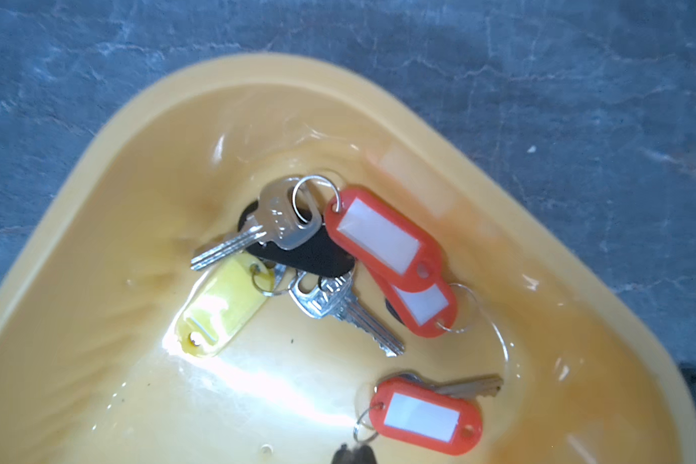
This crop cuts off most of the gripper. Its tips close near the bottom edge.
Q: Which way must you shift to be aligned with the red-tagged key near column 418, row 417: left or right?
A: right
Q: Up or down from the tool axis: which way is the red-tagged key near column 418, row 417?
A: down
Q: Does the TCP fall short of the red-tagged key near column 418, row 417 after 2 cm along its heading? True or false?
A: true
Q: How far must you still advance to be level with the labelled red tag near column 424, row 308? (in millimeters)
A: 47 mm
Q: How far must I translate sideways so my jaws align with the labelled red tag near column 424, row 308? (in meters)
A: 0.027 m to the right
